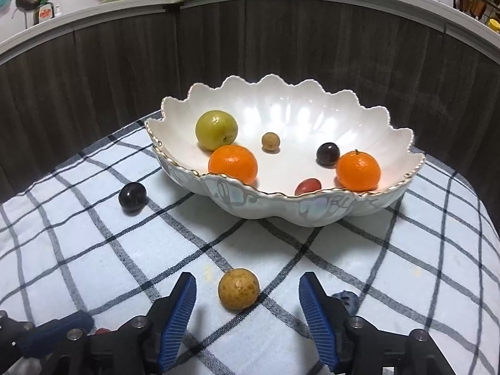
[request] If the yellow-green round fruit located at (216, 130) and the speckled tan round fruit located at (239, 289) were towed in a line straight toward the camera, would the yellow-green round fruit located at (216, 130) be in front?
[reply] No.
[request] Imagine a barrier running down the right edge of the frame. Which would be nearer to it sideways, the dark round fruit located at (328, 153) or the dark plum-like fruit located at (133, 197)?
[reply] The dark round fruit.
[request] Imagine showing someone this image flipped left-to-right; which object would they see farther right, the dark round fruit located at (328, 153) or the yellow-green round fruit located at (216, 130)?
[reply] The yellow-green round fruit.
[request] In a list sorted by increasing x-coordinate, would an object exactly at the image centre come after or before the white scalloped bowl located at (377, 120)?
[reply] Before.
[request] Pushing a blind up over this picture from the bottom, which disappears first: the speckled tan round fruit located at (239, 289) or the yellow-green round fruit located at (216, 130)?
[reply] The speckled tan round fruit.
